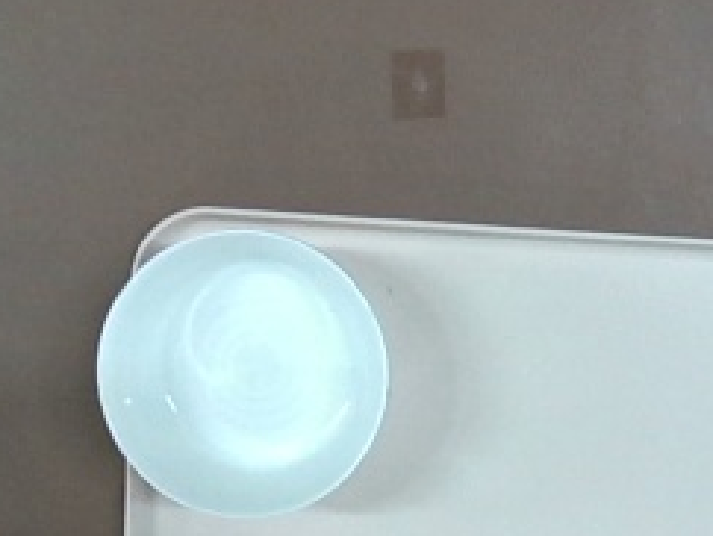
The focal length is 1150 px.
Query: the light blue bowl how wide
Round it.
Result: 0.12 meters
